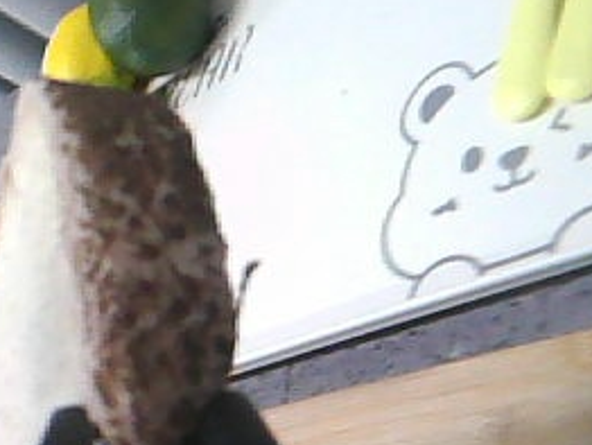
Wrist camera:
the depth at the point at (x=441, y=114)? 0.403 m
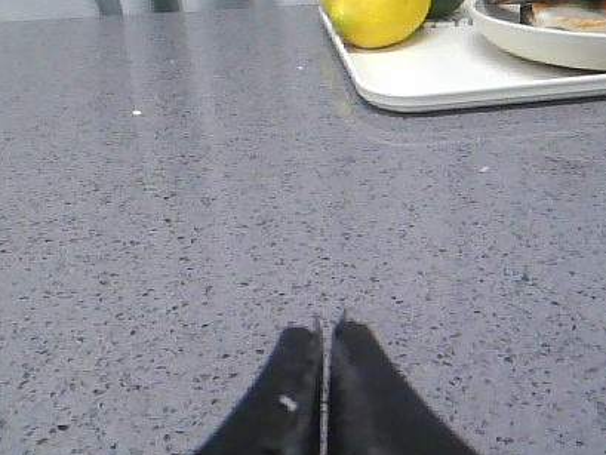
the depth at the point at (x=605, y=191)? 0.316 m
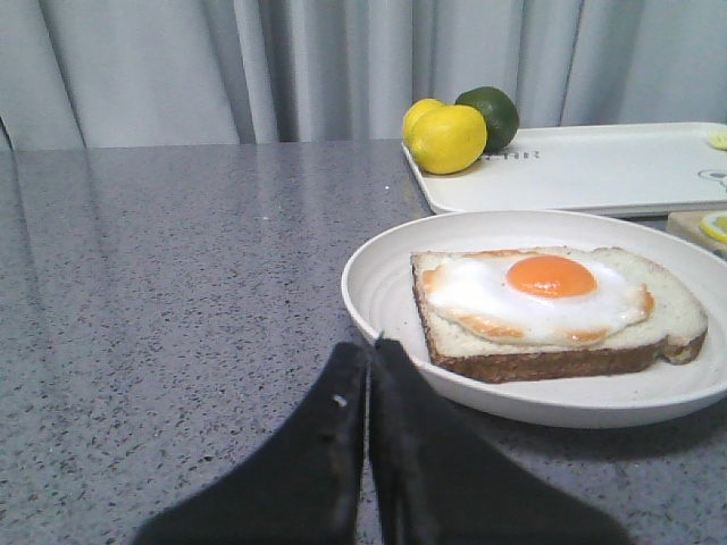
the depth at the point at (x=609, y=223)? 0.346 m
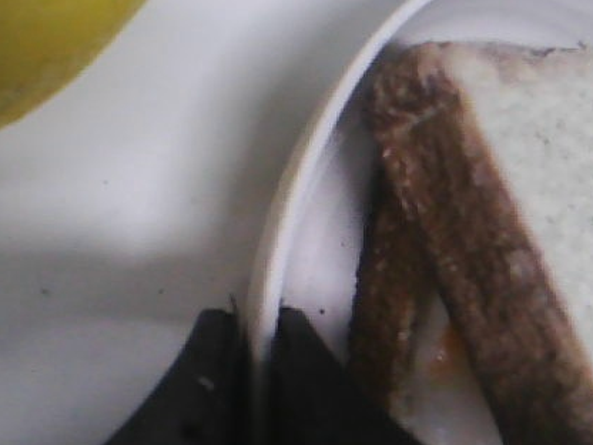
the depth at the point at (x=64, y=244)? 0.124 m
